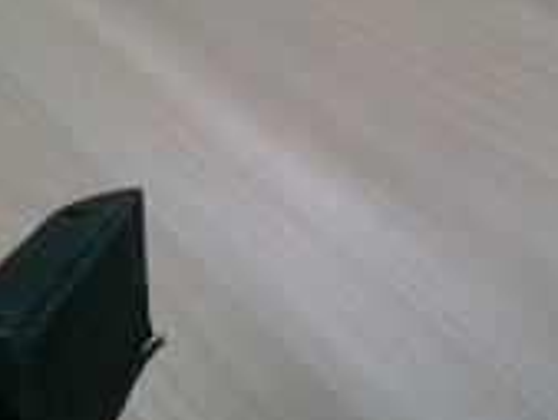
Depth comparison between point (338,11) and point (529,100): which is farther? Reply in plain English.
When point (338,11) and point (529,100) are compared by camera distance, the farther is point (338,11).
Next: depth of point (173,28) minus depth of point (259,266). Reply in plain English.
Relative to the camera, point (173,28) is deeper than point (259,266) by 67 mm.
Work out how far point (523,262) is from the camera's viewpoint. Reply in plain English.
Point (523,262) is at a depth of 168 mm.
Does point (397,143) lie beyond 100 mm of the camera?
Yes
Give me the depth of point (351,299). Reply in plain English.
The range from the camera to point (351,299) is 169 mm.
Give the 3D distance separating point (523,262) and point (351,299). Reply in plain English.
From point (523,262) to point (351,299) it is 42 mm.
